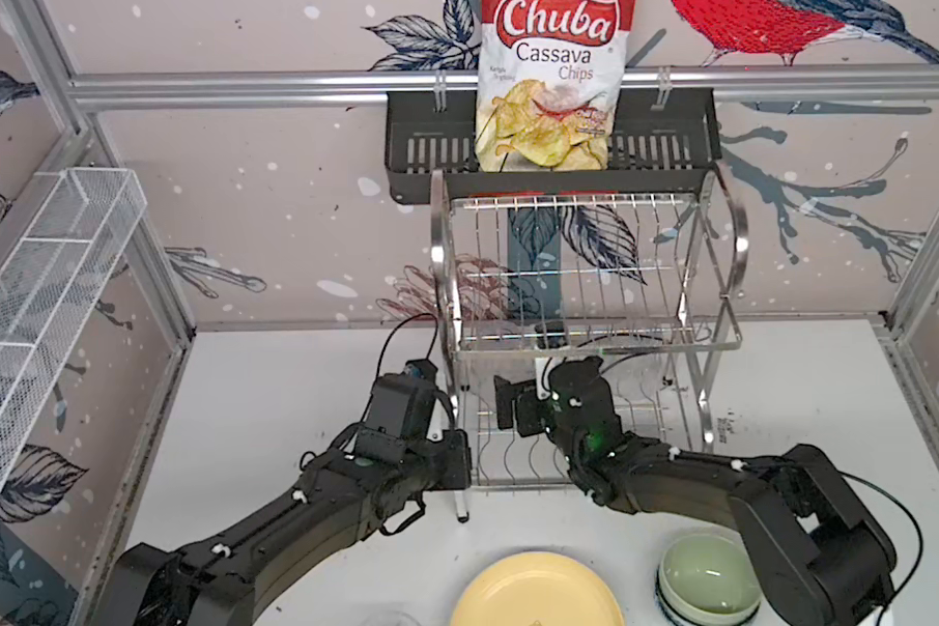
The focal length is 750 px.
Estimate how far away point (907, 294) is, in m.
1.221
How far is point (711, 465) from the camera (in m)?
0.681
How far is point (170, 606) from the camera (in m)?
0.506
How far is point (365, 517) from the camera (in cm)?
64.8
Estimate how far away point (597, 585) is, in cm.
87.7
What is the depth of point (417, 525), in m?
0.763
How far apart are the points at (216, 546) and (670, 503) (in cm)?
41.1
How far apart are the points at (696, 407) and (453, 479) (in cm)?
32.7
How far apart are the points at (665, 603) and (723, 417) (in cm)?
36.3
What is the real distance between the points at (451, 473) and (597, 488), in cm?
16.2
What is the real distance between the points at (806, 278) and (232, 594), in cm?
104.7
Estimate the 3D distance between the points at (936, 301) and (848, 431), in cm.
29.2
